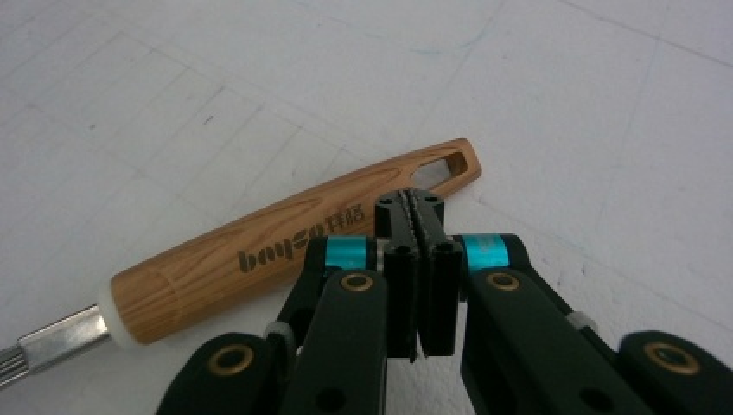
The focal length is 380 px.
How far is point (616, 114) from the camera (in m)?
0.151
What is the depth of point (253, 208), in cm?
13.0
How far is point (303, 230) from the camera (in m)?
0.111
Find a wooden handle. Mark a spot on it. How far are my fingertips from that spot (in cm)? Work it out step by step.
Where the fingertips would meet: pixel (395, 229), depth ≈ 11.2 cm
Wooden handle: pixel (242, 258), depth ≈ 10.5 cm
Ahead = object depth - fingertip depth = 10.5 - 11.2 = -0.7 cm
Right of the fingertips ≈ -4.3 cm
Down from the fingertips ≈ 0.8 cm
Total distance = sqrt(ahead^2 + right^2 + down^2) = sqrt((-0.7)^2 + (-4.3)^2 + 0.8^2) = 4.4 cm
